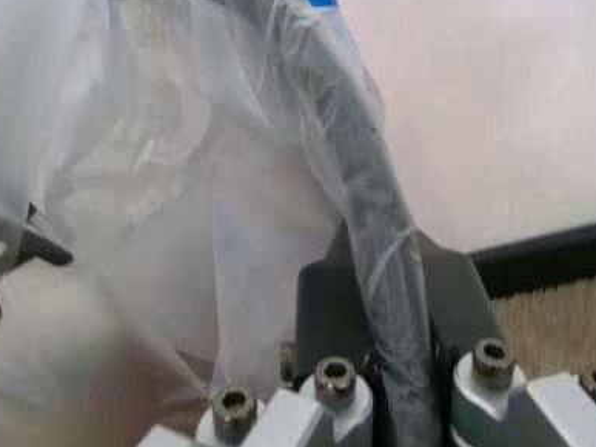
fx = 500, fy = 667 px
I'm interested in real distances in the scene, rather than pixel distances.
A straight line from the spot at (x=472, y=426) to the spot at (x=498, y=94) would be 34.2 centimeters long.
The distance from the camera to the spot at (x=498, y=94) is 38.9 centimeters.
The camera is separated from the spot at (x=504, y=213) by 44.6 centimeters.
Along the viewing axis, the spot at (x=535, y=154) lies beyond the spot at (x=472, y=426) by 32.3 centimeters.
